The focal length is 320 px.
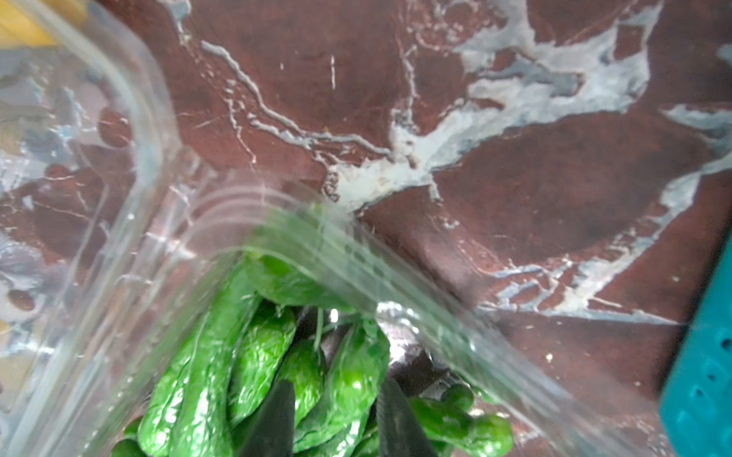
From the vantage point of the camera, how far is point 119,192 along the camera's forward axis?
0.352ft

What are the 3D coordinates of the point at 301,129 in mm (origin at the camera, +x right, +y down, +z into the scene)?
(-21, -29, 100)

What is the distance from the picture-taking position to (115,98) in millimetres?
95

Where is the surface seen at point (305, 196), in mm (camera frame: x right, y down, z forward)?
(-21, -10, 109)

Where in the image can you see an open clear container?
[430,317]

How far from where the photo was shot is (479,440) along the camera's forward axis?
12.1 centimetres

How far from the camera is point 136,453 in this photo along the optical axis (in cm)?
12.4

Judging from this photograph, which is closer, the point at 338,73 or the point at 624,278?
the point at 338,73

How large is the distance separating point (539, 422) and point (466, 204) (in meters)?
0.099

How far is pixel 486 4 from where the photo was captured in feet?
0.289

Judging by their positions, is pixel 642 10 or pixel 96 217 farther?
pixel 96 217

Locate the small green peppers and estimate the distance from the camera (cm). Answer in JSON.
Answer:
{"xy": [205, 367], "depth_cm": 9.9}

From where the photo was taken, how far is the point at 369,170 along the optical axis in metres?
0.105

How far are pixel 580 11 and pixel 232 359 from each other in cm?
13.7

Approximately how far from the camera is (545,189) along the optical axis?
0.356ft

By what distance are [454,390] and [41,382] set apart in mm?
189

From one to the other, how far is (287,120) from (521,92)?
2.74 inches

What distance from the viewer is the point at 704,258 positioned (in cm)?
11.8
